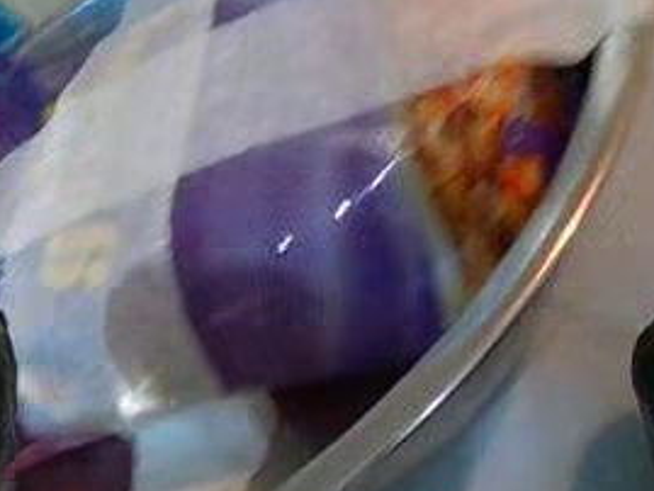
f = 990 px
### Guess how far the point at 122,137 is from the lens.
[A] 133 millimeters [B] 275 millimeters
A

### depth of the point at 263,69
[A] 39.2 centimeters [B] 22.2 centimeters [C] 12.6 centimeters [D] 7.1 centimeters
C

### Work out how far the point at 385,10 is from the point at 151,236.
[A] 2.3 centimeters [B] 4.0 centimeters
B

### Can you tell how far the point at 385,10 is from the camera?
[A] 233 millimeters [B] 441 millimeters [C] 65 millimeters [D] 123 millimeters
D

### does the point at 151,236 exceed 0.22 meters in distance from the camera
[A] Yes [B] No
B

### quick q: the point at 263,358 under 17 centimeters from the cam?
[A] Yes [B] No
A

